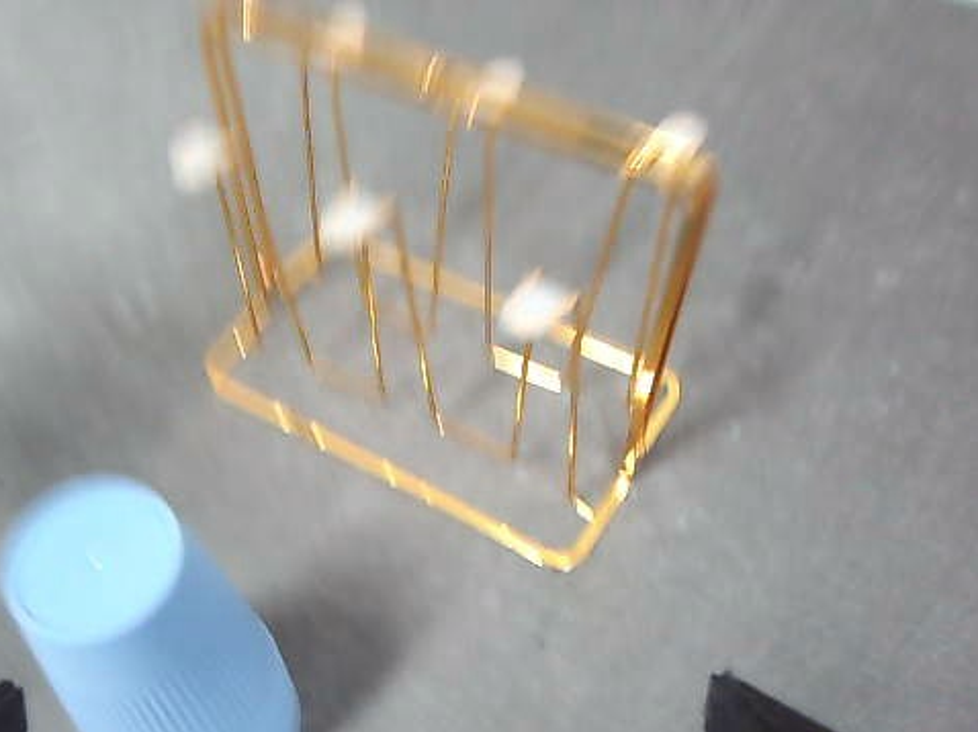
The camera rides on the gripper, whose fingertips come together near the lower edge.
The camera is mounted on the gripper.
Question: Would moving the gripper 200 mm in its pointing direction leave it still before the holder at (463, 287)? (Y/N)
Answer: Y

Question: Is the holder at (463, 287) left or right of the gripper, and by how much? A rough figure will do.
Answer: 6 cm right

